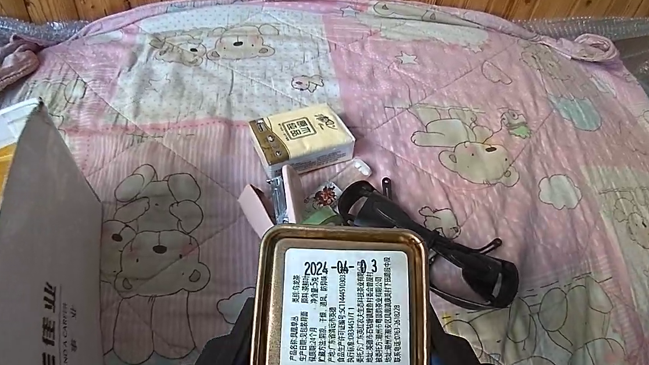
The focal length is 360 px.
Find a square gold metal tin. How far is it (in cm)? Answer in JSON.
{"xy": [341, 312], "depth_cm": 9.0}
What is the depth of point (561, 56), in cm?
51.5
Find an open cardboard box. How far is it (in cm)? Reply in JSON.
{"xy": [40, 285], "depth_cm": 13.8}
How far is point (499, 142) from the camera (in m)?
0.350
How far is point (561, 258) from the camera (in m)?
0.283
